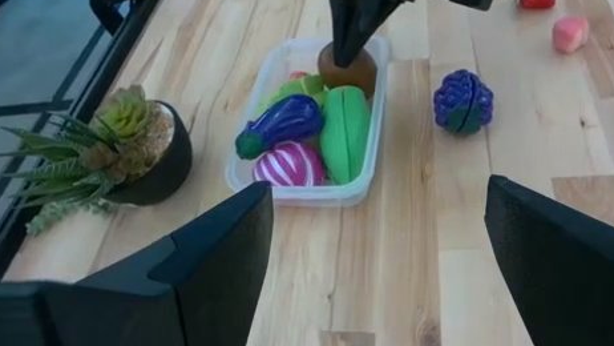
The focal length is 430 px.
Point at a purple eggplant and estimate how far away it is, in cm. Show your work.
Location: (289, 120)
Edge pixels: (236, 140), (319, 109)
Apparent size = sqrt((319 - 236)**2 + (140 - 109)**2) = 89 px
Physical size ~ 7.2 cm
Distance = focal length * physical size / apparent size = 430 * 7.2 / 89 = 34.8 cm
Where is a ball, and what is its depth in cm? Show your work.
Location: (289, 165)
Edge pixels: (255, 163), (322, 163)
Apparent size = 322 - 255 = 67 px
Physical size ~ 5.4 cm
Distance = focal length * physical size / apparent size = 430 * 5.4 / 67 = 34.7 cm
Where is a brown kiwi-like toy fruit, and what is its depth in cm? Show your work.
Location: (356, 76)
Edge pixels: (317, 64), (375, 76)
Apparent size = sqrt((375 - 317)**2 + (76 - 64)**2) = 59 px
Physical size ~ 5.3 cm
Distance = focal length * physical size / apparent size = 430 * 5.3 / 59 = 38.6 cm
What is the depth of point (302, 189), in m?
0.32
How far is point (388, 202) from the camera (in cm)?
35.4
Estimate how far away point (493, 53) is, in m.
0.43
